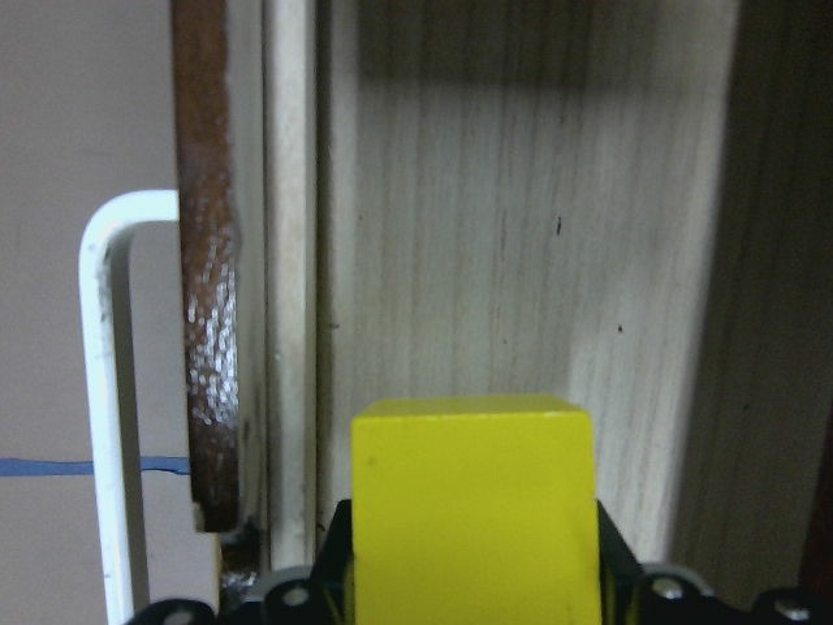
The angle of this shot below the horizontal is 75 degrees.
